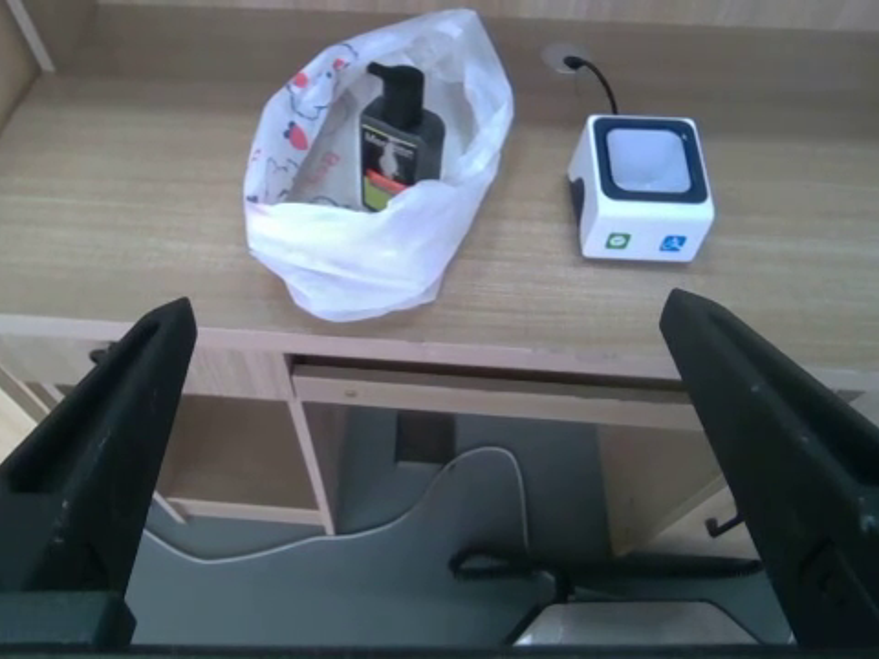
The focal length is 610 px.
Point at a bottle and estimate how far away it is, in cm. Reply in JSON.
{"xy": [400, 129], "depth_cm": 45.8}
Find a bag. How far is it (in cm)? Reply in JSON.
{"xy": [359, 262], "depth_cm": 43.4}
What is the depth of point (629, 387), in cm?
54.3
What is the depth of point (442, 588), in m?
1.033
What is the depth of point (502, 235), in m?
0.533
